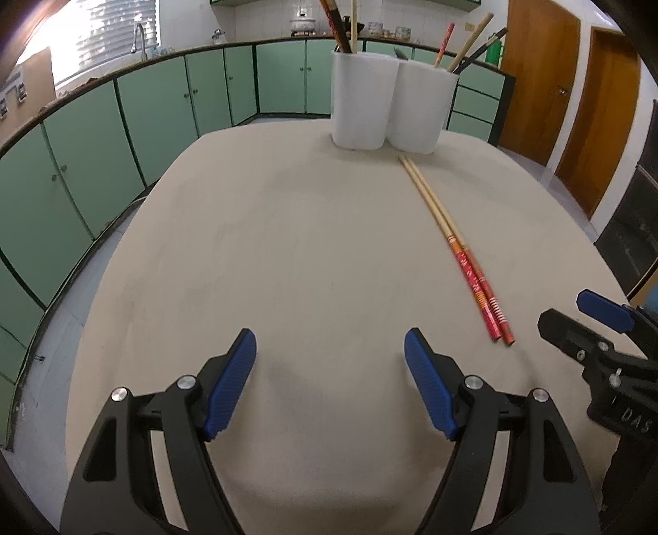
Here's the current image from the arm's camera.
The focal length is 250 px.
- measured depth of the table at (312, 255) (cm): 17
- measured depth of the spot at pixel (202, 417) (cm): 6
- measured depth of the spot at pixel (409, 253) (cm): 17
- measured depth of the spot at pixel (343, 136) (cm): 27
- measured depth of the spot at pixel (235, 180) (cm): 23
- measured depth of the spot at pixel (245, 463) (cm): 9
